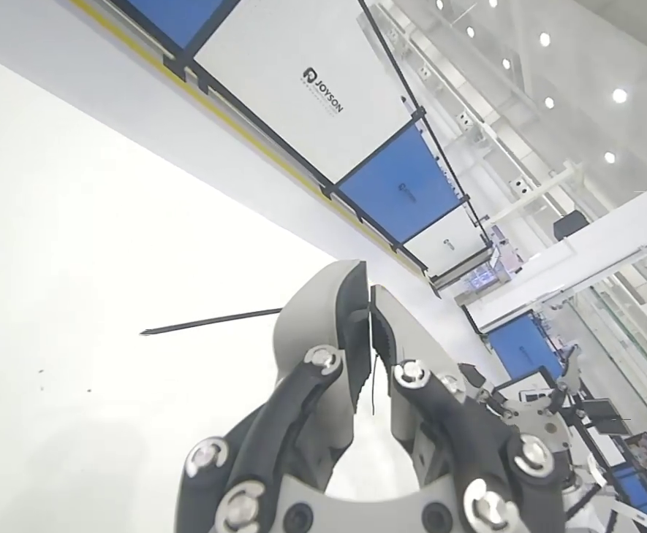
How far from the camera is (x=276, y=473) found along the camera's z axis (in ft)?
0.218

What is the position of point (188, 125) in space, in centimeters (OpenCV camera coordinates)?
(-63.8, -67.7, 173.2)

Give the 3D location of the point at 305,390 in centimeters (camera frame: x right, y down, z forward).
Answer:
(-0.4, 3.1, 8.3)

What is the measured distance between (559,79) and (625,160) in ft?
4.382

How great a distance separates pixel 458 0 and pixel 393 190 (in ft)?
14.147

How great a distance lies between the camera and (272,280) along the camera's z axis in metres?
0.488

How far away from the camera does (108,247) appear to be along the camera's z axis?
32.0cm

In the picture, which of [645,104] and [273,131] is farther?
[645,104]

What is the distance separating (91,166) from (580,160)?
17.798 ft

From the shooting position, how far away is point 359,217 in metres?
2.928

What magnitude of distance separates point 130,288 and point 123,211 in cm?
8.7

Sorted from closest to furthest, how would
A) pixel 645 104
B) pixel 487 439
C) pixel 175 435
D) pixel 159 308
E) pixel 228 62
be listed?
pixel 487 439 → pixel 175 435 → pixel 159 308 → pixel 228 62 → pixel 645 104

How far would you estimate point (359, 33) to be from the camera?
73.37 inches

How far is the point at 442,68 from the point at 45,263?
6.322 meters

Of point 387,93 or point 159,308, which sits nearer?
point 159,308

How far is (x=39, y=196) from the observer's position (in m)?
0.299

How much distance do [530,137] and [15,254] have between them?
224.09 inches

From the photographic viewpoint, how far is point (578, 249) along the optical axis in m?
2.937

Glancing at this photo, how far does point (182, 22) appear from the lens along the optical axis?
5.876 ft

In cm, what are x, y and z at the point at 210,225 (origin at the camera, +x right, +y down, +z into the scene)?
(-14.1, -5.0, 44.7)

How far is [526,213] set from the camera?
4.331 meters

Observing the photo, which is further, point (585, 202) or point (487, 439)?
point (585, 202)

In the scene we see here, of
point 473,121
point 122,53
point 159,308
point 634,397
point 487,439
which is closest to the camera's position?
point 487,439
